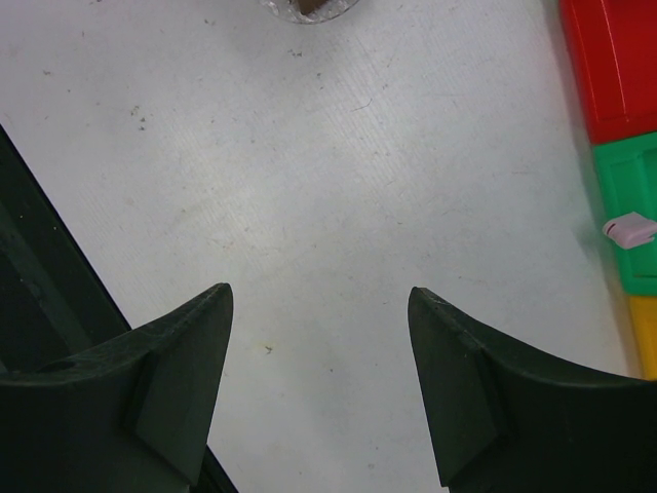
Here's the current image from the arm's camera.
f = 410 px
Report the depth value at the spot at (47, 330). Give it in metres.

~0.392 metres

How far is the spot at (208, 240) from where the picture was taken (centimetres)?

~36.8 centimetres

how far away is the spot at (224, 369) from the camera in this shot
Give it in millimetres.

~382 millimetres

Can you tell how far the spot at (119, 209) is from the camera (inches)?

~14.6 inches

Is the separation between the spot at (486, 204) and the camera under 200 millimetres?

no

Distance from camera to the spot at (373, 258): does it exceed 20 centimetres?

yes

